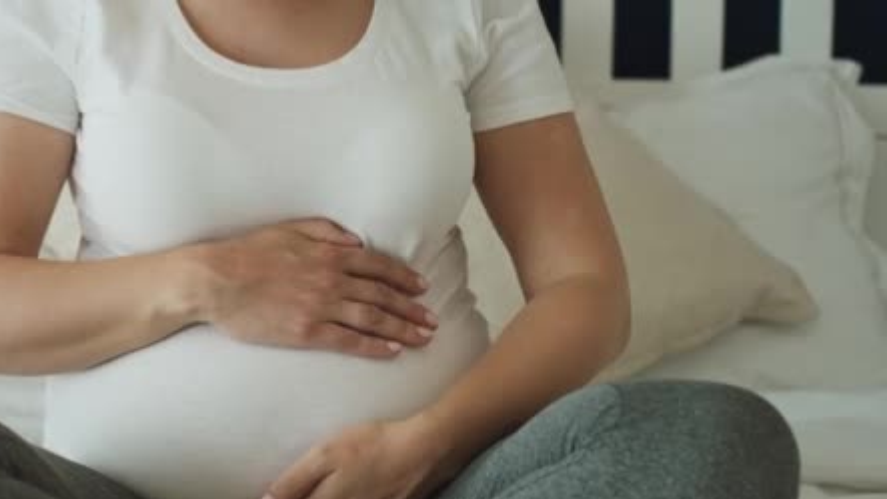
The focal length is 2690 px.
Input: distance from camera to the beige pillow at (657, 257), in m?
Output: 2.55
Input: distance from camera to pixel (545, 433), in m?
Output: 1.64
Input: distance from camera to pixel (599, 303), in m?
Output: 1.83
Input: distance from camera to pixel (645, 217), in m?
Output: 2.57
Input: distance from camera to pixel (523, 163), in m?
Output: 1.90
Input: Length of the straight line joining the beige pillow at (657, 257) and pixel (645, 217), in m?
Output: 0.05
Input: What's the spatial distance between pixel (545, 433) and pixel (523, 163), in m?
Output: 0.31
